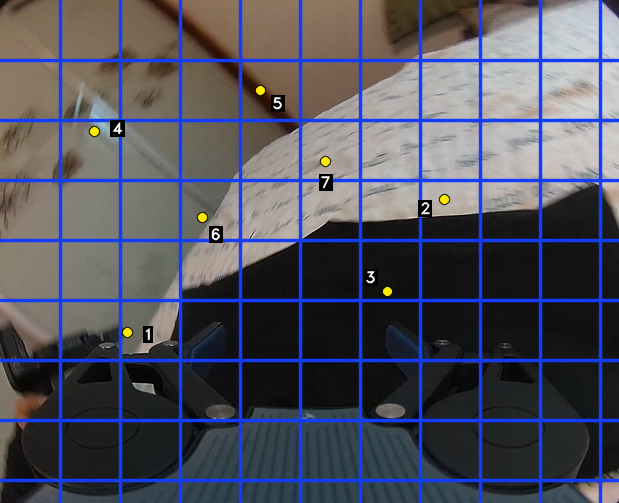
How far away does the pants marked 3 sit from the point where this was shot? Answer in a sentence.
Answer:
Its depth is about 7.9 inches.
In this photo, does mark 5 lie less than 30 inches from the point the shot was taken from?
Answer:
no
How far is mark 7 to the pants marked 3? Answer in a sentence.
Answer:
It's about 12.8 inches.
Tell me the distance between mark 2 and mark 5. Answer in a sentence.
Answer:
I get 61.4 inches.
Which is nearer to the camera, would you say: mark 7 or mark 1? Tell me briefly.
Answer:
Mark 7.
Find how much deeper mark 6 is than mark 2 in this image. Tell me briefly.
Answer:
33.2 inches behind.
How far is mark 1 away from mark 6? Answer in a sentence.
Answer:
It comes to 20.7 inches.
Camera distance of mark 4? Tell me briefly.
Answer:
30.5 inches.
